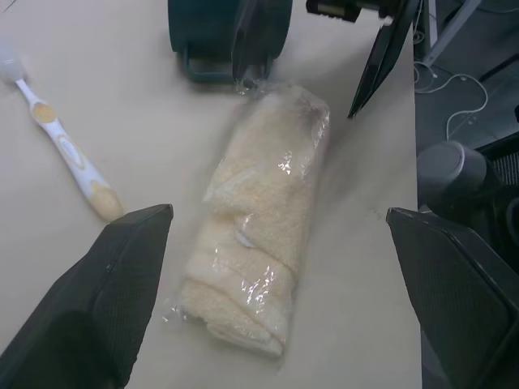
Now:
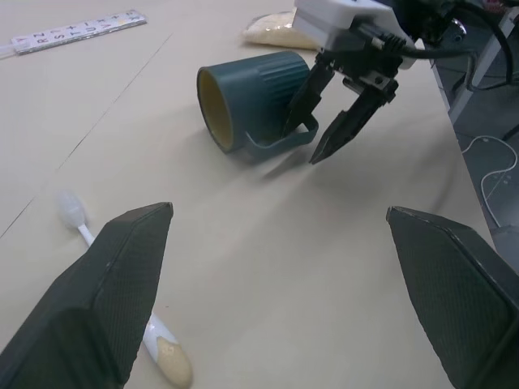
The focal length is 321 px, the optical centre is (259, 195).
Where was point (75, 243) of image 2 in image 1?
[13, 96]
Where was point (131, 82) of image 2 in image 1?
out of view
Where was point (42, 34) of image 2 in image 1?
out of view
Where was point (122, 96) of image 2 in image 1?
out of view
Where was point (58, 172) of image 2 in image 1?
out of view
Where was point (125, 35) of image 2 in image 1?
out of view
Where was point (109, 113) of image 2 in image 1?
out of view
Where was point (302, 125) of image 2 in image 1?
moved
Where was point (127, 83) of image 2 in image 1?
out of view
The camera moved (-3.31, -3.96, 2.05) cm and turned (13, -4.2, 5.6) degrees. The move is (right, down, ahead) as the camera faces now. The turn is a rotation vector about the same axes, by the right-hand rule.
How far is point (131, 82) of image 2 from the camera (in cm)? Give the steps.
In image 1: out of view, so can't triangulate
Depth by eye ~ 42.6 cm
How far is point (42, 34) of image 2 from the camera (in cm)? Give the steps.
In image 1: out of view, so can't triangulate
Depth by eye ~ 49.4 cm
